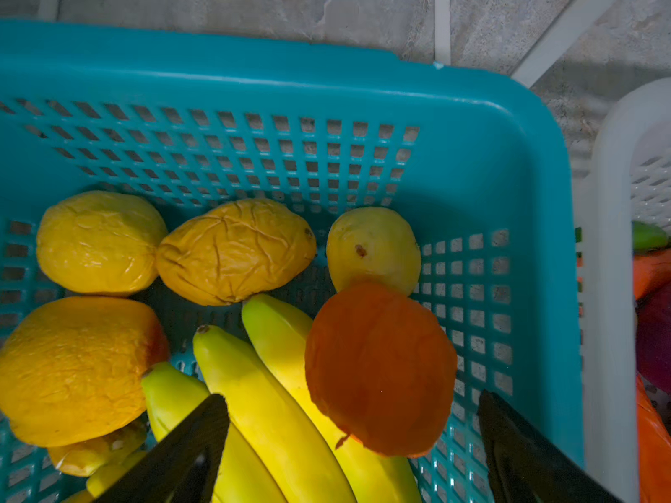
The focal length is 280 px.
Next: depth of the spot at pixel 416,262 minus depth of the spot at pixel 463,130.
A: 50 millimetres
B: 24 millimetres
A

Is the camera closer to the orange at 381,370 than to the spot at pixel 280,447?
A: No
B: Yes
B

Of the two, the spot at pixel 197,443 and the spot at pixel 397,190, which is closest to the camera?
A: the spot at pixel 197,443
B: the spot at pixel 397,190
A

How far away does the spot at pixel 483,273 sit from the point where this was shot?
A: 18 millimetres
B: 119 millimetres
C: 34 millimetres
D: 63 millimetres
B

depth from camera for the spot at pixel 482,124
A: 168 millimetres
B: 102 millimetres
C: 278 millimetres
B

